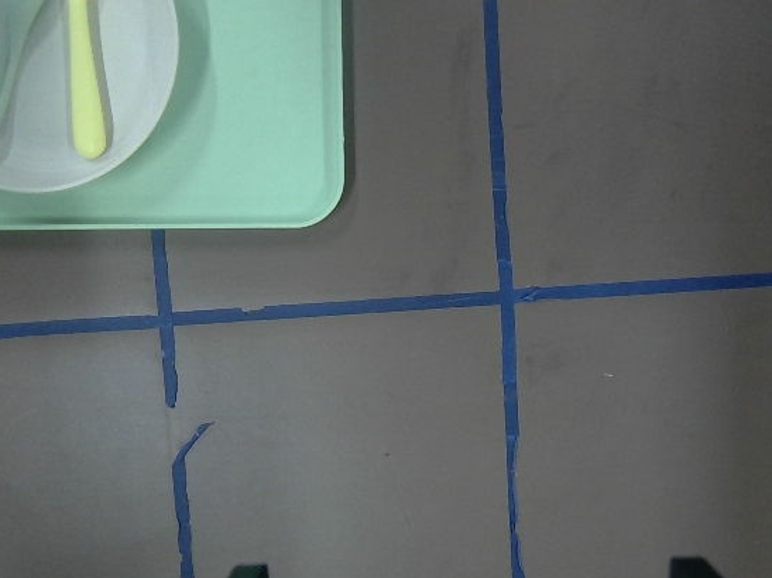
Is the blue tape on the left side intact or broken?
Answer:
It's broken, with a gap in the line and a bent end.
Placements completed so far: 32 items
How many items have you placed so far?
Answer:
I have placed 32 items so far.
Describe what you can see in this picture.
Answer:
A pale green tray holding a whitish round plate and a utensil with a yellow handle sits at the upper left of a grey surface marked with lines of blue tape.
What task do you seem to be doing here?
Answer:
I may be handling tableware on a tray, though no action is clearly under way.
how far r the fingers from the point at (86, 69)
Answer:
440 millimetres
